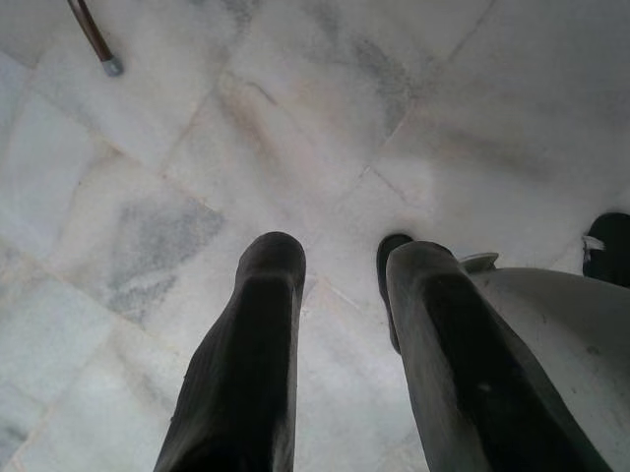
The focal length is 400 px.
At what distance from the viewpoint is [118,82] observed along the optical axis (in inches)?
25.45

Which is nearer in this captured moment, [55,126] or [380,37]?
[380,37]

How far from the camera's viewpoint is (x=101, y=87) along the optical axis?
65.0 cm

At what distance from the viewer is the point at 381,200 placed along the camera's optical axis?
24.47 inches

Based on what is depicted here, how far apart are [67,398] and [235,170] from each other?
499 mm

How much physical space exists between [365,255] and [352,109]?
0.720 feet

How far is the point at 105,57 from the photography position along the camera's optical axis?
2.001 ft

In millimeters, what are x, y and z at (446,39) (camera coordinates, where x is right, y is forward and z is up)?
(187, 594, 285)

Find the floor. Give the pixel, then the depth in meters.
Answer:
[197, 147], 0.643 meters

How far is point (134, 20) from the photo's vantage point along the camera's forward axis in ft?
2.08

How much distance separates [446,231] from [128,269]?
51.1 cm

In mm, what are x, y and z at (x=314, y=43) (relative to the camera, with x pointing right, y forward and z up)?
(-4, 612, 287)

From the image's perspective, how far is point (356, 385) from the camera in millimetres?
656

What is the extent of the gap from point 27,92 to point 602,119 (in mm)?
878

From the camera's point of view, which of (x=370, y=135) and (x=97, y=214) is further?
(x=97, y=214)

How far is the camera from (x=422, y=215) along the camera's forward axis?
0.62 meters

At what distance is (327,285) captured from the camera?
64.3 centimetres
